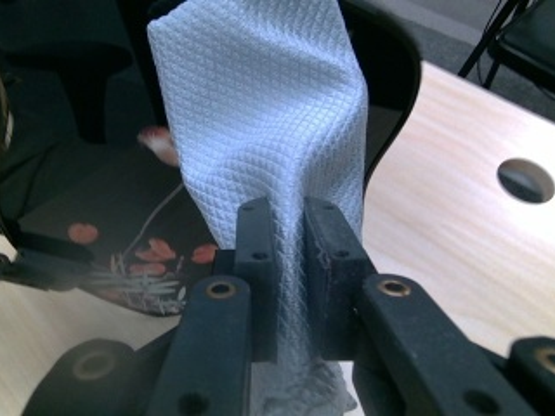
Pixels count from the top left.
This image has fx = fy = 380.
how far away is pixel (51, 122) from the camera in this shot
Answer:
5.8 in
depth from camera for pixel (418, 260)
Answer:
12.5 in
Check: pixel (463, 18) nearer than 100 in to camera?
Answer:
yes
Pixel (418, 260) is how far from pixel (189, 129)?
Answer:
10.0 in
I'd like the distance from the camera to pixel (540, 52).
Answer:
31.3 in
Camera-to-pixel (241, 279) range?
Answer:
2.8 in
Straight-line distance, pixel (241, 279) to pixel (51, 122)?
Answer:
5.0 in
